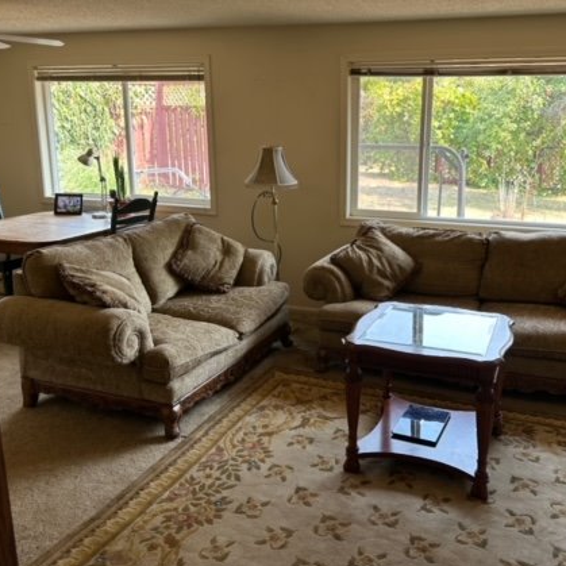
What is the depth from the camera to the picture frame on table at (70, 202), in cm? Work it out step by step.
Edge pixels: (53, 204), (83, 204)
True span across the line of sight ≈ 24.4 cm
Span in the image = 83 - 53 = 30 px
Focal length ≈ 560 px
Depth = focal length * true span / span in the image = 560 * 24.4 / 30 = 455.5 cm
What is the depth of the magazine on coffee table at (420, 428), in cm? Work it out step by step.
Edge pixels: (397, 419), (445, 430)
True span across the line of sight ≈ 23.5 cm
Span in the image = sqrt((445 - 397)^2 + (430 - 419)^2) = 49 px
Depth = focal length * true span / span in the image = 560 * 23.5 / 49 = 268.6 cm
